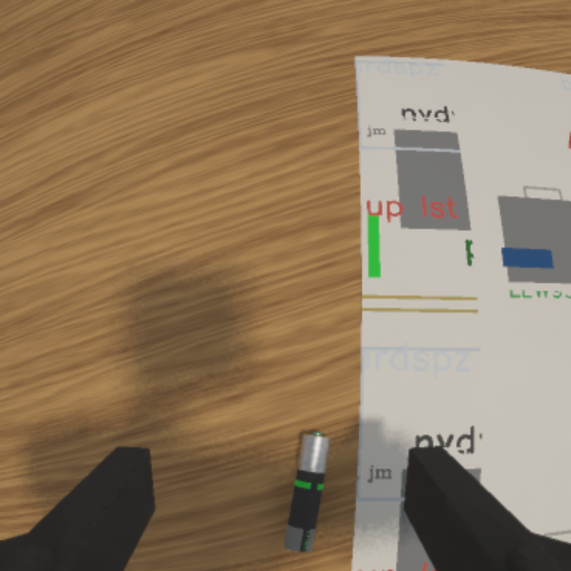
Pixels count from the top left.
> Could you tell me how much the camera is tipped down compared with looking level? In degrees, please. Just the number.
70
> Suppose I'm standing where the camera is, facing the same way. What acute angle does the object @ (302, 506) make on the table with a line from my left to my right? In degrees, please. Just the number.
81
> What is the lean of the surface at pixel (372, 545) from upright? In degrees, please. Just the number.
90
